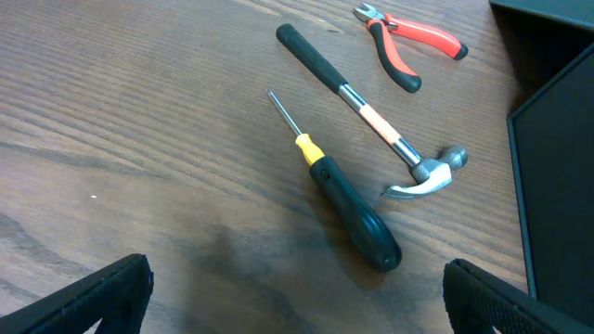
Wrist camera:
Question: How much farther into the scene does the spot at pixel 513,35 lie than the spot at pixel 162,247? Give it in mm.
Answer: 126 mm

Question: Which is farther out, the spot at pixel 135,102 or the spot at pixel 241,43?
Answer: The spot at pixel 241,43

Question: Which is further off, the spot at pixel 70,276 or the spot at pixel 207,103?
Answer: The spot at pixel 207,103

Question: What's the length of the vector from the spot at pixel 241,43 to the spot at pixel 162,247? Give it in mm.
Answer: 175 mm

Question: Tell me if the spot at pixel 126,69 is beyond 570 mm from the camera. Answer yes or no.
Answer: No

